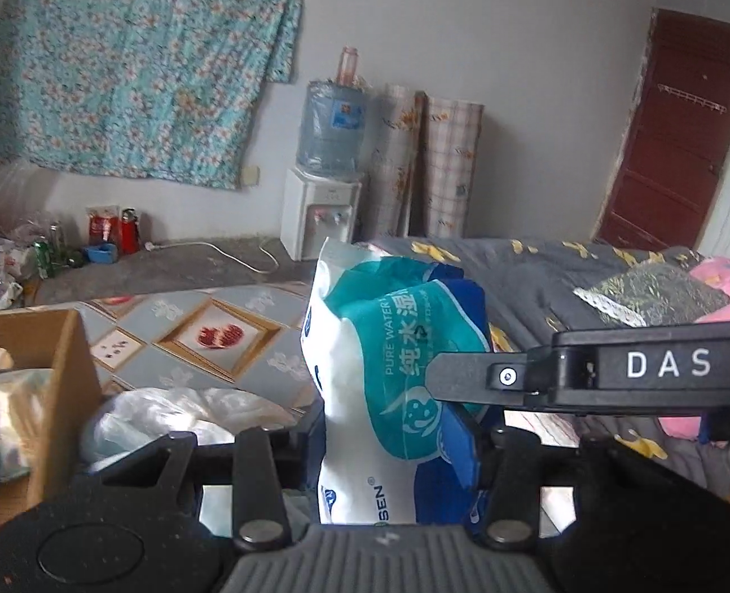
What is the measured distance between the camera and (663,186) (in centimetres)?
225.1

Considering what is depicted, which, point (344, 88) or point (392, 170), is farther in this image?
point (392, 170)

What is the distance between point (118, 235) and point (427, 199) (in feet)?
4.875

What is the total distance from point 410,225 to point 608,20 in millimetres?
1917

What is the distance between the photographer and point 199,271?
1.659 m

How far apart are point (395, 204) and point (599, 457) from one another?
6.419 feet

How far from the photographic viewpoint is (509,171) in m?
2.268

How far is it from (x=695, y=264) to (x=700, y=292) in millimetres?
471

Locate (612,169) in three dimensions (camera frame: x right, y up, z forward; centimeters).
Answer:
(177.2, 94.0, 259.0)

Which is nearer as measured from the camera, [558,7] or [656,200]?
[558,7]

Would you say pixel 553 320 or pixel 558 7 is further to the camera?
pixel 558 7

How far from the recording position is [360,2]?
60.51 inches

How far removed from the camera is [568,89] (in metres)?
2.112

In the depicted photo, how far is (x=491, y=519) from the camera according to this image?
62mm

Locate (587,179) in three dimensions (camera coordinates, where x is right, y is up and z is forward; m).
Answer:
(1.517, 0.823, 2.547)

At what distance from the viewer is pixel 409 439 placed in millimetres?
129

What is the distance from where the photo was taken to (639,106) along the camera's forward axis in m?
2.304

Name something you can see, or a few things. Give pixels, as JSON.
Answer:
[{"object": "box", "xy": [52, 371]}]
